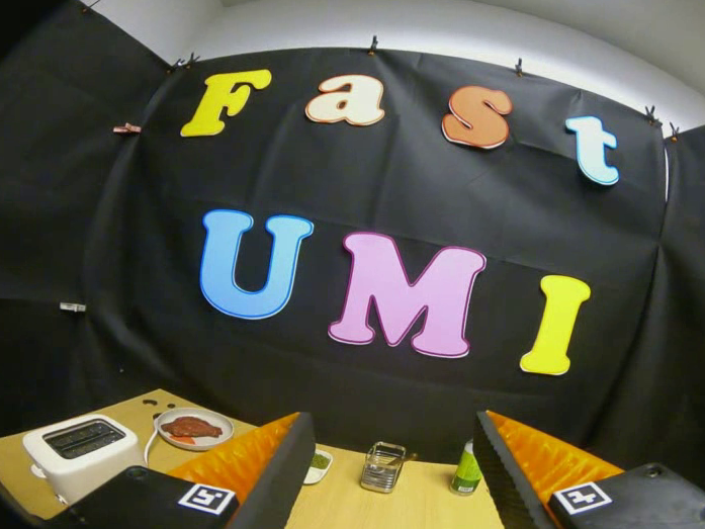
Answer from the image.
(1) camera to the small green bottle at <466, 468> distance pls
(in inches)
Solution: 19.8
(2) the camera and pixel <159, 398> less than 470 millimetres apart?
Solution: No.
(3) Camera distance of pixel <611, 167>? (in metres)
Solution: 0.735
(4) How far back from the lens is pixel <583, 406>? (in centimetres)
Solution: 66.9
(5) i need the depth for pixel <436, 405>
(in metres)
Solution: 0.733
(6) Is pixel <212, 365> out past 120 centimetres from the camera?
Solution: No.
